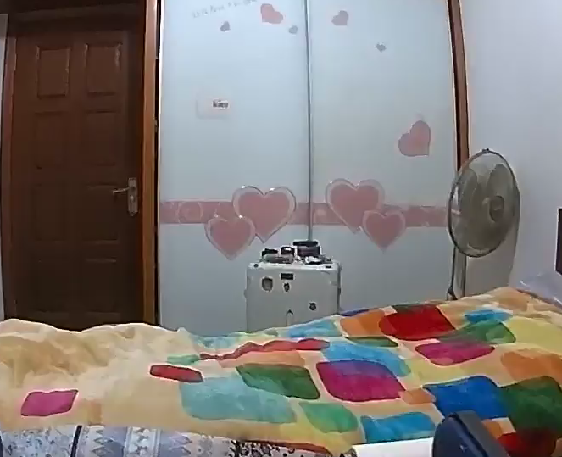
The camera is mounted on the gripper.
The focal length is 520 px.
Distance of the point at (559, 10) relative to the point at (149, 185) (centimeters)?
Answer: Somewhere around 189.3 centimeters.
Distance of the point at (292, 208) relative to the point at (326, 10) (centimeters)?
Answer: Somewhere around 98.5 centimeters.
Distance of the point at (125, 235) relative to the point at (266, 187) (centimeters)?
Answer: Somewhere around 94.7 centimeters.
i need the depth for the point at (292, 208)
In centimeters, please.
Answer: That's 240.4 centimeters.
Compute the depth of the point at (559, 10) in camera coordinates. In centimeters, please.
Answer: It's roughly 169.7 centimeters from the lens.
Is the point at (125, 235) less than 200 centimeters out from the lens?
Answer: no
